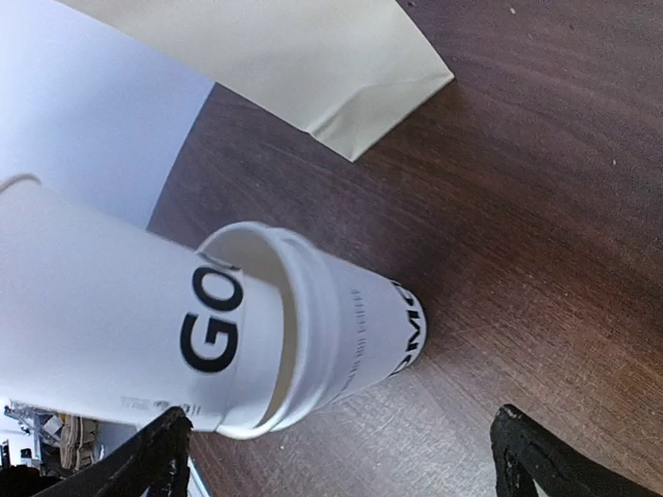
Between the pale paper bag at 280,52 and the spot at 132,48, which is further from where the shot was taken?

spot at 132,48

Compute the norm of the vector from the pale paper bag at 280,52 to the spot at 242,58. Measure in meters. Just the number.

0.023

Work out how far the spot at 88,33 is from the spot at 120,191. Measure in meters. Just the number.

0.306

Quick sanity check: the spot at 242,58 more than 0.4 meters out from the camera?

No.

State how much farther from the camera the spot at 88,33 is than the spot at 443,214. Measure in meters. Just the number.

0.194

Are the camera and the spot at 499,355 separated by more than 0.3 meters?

No.

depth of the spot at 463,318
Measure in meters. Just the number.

0.200

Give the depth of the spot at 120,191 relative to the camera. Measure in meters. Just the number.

0.584

